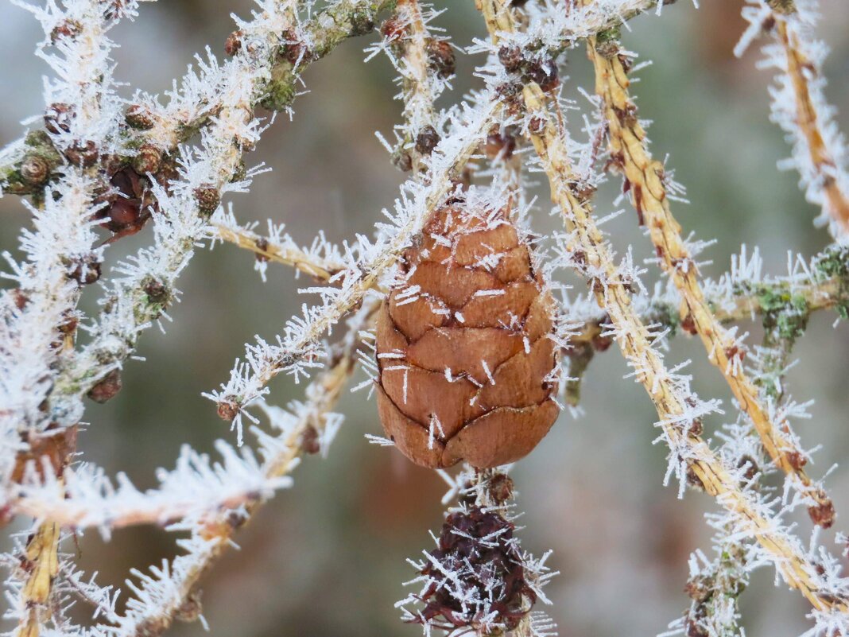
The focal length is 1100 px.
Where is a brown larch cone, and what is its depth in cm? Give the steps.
Location: (466, 345)
Opposite edges: (463, 204), (463, 460)
Size in pixels = 460 - 204 = 256 px
Physical size: about 2.6 cm
Depth = focal length * physical size / size in pixels = 1100 * 2.6 / 256 = 11.2 cm
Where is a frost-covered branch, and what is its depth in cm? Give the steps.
Location: (687, 269)
Opposite edges: (588, 44), (816, 523)
Size in pixels = sqrt((816 - 588)^2 + (523 - 44)^2) = 530 px
Physical size: about 5.6 cm
Depth = focal length * physical size / size in pixels = 1100 * 5.6 / 530 = 11.6 cm
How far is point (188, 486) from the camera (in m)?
0.083
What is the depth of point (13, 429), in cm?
9.1
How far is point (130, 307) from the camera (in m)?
0.101
